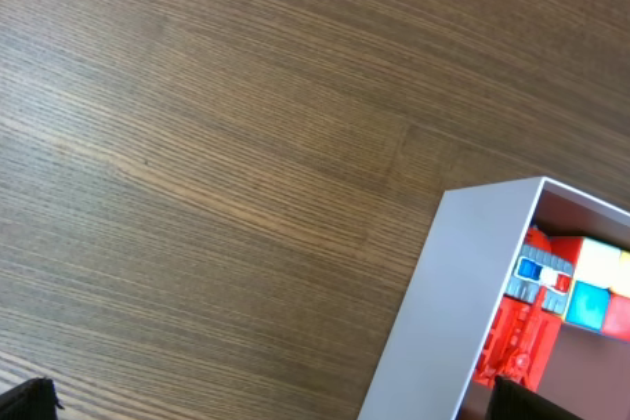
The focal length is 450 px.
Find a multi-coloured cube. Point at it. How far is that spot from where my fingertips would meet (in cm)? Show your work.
Where the fingertips would meet: pixel (270, 402), depth: about 9.5 cm
Multi-coloured cube: pixel (609, 290), depth: about 24.9 cm
Forward = object depth - fingertip depth = 24.9 - 9.5 = 15.4 cm
Right of the fingertips: about 18.9 cm
Down from the fingertips: about -0.7 cm
Distance = sqrt(forward^2 + right^2 + down^2) = sqrt(15.4^2 + 18.9^2 + (-0.7)^2) = 24.4 cm
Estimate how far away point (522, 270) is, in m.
0.223
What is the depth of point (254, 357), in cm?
28.0
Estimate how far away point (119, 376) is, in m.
0.271
